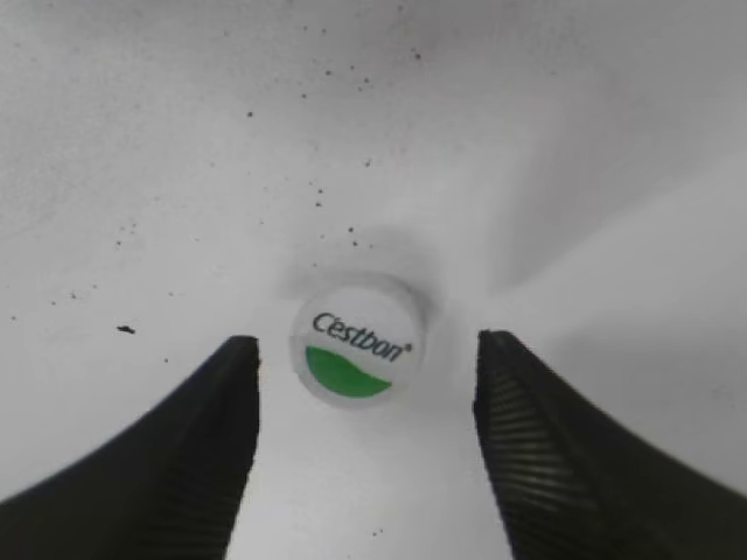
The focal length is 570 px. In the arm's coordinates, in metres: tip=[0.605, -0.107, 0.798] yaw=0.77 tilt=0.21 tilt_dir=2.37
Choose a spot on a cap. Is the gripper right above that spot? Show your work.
Cap: pixel (356, 338)
Where the gripper would land: (370, 360)
Gap right in the image ≈ -0.003 m
Gap up in the image ≈ 0.004 m
Image right, in the arm's axes = (cos(yaw), sin(yaw)) = (cos(0.77), sin(0.77)) = (0.718, 0.696)
Image up, in the arm's axes = (-sin(yaw), cos(yaw)) = (-0.696, 0.718)
Move = gap right × image right + gap up × image up = -0.003 × (0.718, 0.696) + 0.004 × (-0.696, 0.718) = (-0.005, 0.001) m
Goal = tip + move = (0.605, -0.107) + (-0.005, 0.001) = (0.600, -0.106) m
Distance to move = √((-0.005)² + 0.001²) = 0.005 m
Lined up (within 0.02 m)? 0.005 < 0.02, so yes
